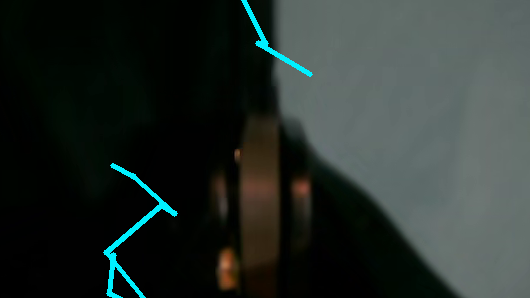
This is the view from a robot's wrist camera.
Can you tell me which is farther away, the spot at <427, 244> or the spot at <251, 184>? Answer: The spot at <427, 244>, by depth.
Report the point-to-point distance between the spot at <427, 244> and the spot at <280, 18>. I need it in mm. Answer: About 66 mm, straight-line.
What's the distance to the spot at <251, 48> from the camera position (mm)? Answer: It's 113 mm away.
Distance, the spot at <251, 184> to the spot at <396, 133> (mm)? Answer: That's roughly 40 mm.
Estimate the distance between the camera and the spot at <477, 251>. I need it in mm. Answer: Approximately 118 mm.
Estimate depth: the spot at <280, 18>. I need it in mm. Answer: 112 mm or so.
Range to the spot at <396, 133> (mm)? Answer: Looks like 114 mm.
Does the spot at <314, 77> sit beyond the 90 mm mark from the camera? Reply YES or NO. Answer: YES.
